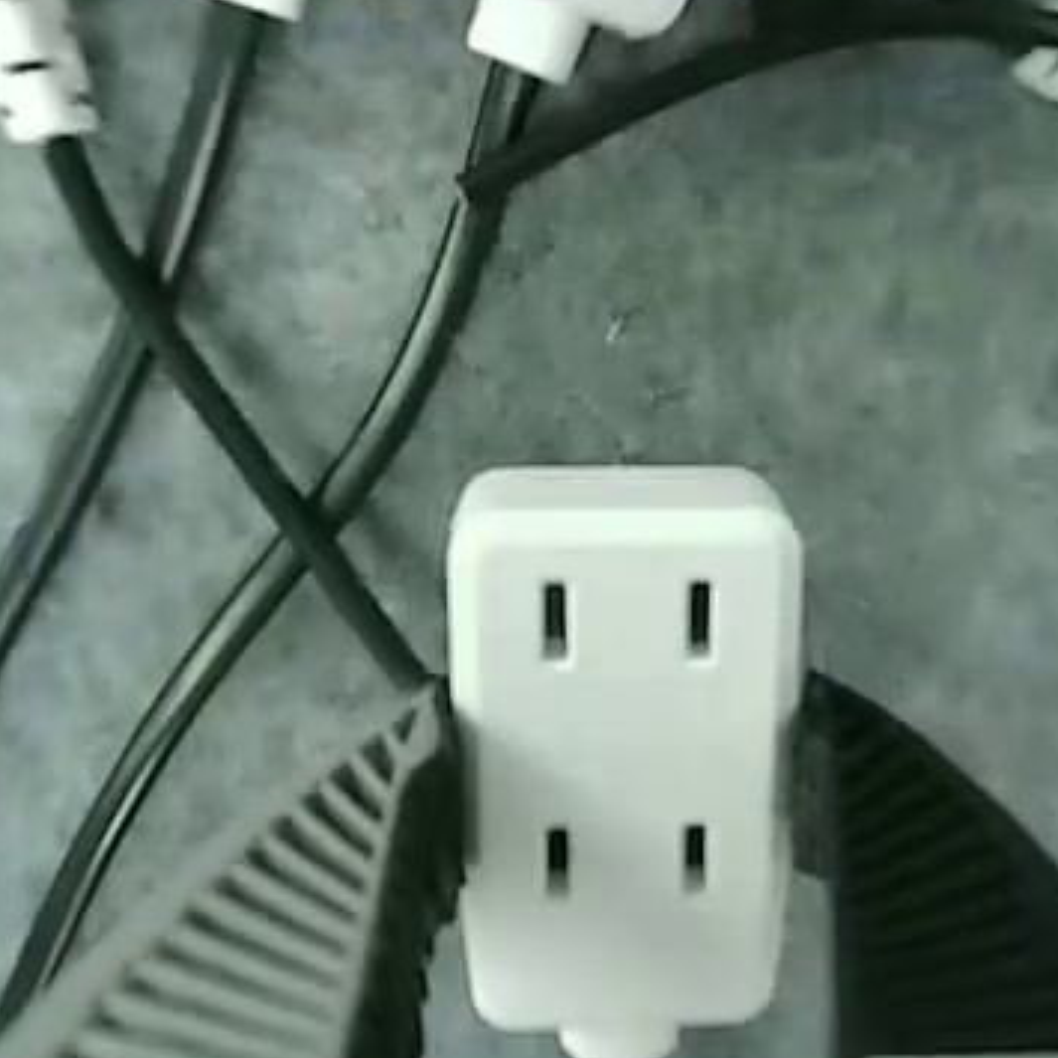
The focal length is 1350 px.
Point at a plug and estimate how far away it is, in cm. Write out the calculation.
Position in the image: (627, 600)
Edge pixels: (469, 767), (782, 767)
Apparent size = 782 - 469 = 313 px
Physical size ≈ 2.6 cm
Distance = focal length * physical size / apparent size = 1350 * 2.6 / 313 = 11.2 cm
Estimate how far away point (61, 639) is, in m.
0.145
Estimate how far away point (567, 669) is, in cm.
11.1
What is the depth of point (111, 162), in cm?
13.4
